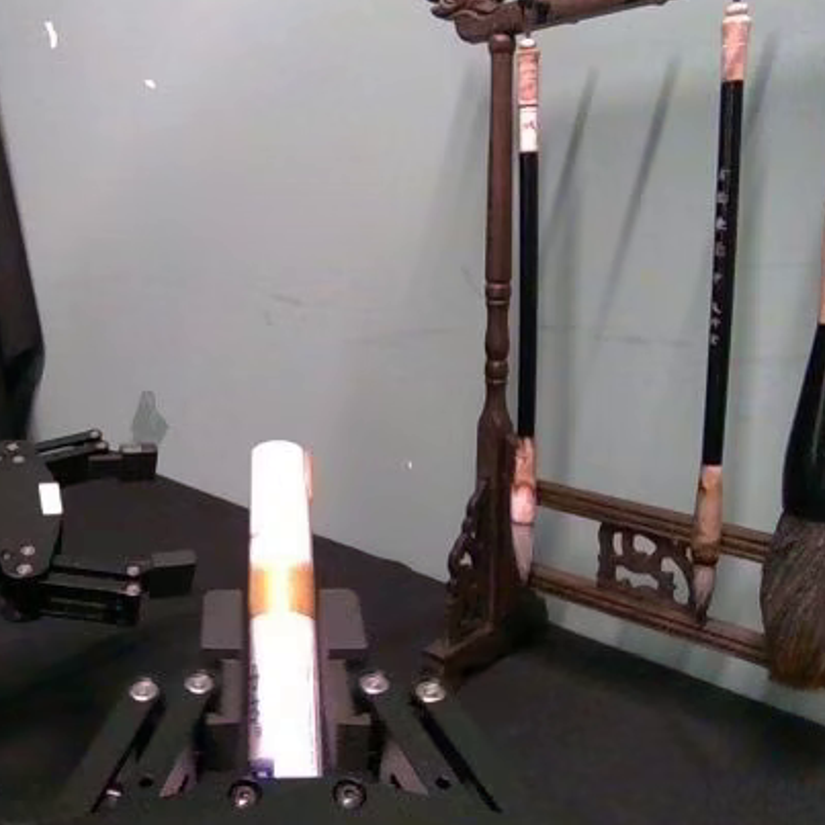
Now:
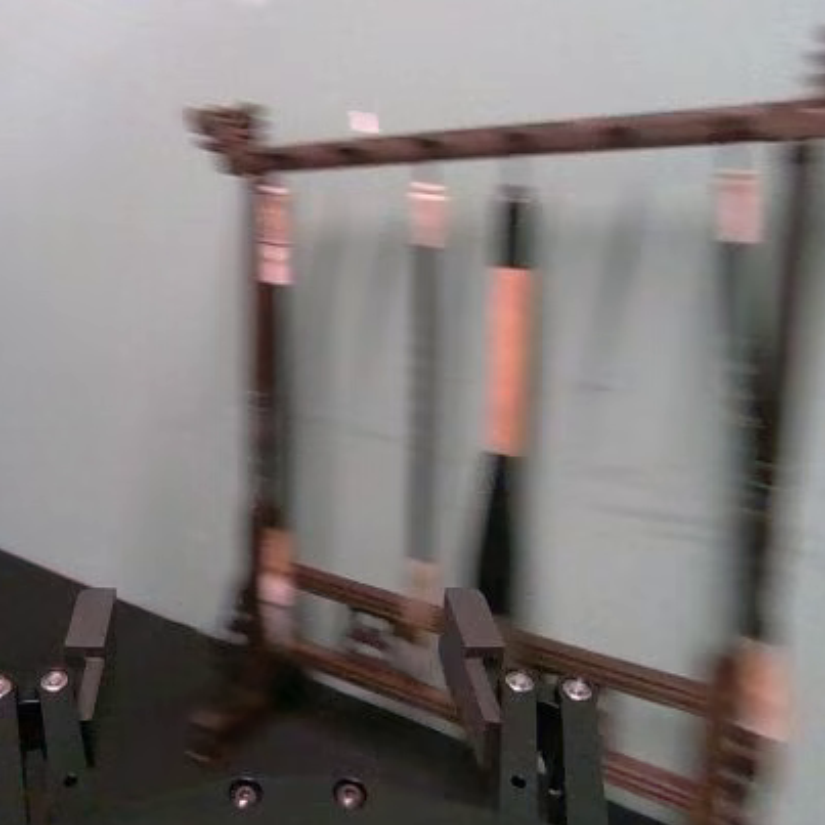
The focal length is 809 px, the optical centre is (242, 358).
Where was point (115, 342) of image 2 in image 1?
[316, 261]
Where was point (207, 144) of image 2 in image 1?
[446, 11]
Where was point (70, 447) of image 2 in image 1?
[264, 376]
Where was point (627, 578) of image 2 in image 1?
out of view
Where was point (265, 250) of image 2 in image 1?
[523, 115]
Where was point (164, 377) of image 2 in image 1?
[372, 294]
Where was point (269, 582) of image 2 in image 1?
[512, 496]
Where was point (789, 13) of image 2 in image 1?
out of view
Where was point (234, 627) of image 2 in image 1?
[467, 548]
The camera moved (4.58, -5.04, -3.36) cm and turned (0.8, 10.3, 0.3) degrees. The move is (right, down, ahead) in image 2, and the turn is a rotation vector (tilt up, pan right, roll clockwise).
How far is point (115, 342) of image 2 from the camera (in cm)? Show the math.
In image 1: (316, 261)
Lens distortion: small
Corrected for the turn = (316, 261) rotated by (-0.8, -10.3, -0.3) degrees = (170, 272)
Shift in y = 272 - 342 = -70 px
Pixels from centre = 272 - 358 = -86 px
Depth = (focal length * move down - pixels from centre * move ahead) / shift = (809 * (-5.04) - (-86) * (-3.36)) / (-70) = (-4077.36 - 288.96) / (-70) = -4366.32 / (-70) = 62.4 cm
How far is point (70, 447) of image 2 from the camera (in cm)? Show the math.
In image 1: (264, 376)
Lens distortion: small
Corrected for the turn = (264, 376) rotated by (-0.8, -10.3, -0.3) degrees = (118, 388)
Shift in y = 388 - 447 = -59 px
Pixels from centre = 388 - 358 = 30 px
Depth = (focal length * move down - pixels from centre * move ahead) / shift = (809 * (-5.04) - 30 * (-3.36)) / (-59) = (-4077.36 - (-100.8)) / (-59) = -3976.56 / (-59) = 67.4 cm
